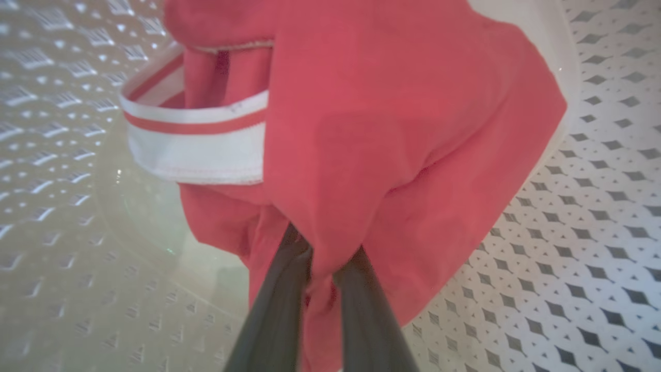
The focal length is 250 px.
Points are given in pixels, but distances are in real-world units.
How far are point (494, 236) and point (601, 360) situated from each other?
0.248 feet

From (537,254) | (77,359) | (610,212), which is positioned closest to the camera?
(77,359)

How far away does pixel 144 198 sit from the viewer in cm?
13.6

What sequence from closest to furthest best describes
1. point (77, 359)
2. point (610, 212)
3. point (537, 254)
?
point (77, 359), point (610, 212), point (537, 254)

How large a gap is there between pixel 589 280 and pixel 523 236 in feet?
0.123

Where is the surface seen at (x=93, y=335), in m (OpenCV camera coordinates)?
(-0.106, 0.071, 0.109)

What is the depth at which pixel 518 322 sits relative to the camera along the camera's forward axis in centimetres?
13.0

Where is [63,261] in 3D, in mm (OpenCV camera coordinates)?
(-115, 36, 105)

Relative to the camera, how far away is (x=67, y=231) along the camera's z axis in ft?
0.353

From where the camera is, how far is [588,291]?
116 millimetres

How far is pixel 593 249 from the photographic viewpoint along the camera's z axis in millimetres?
122

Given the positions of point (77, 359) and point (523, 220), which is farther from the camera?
point (523, 220)

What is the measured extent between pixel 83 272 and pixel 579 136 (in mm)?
259

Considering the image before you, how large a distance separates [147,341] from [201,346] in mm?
30

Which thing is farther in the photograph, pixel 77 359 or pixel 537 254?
pixel 537 254

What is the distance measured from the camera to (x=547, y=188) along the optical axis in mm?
149

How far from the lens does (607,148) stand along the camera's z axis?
121 mm

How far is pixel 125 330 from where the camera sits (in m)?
0.123

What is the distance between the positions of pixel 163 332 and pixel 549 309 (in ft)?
0.669

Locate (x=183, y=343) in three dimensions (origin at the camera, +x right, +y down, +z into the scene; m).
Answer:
(-0.082, 0.094, 0.141)

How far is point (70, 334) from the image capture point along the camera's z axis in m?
0.101
